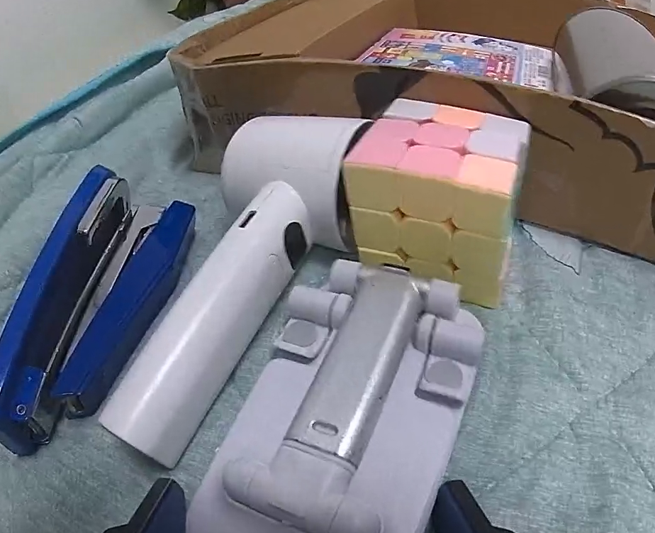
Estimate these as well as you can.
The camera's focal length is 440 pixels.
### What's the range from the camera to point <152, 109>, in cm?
Roughly 36.9cm from the viewpoint.

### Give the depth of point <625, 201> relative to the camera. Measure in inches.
The depth is 5.7in.

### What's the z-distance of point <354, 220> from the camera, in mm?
Point <354, 220> sits about 151mm away.

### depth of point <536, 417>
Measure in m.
It's 0.119m away.

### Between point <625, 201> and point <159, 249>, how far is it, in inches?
approx 7.6in

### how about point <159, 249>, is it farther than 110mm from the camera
yes

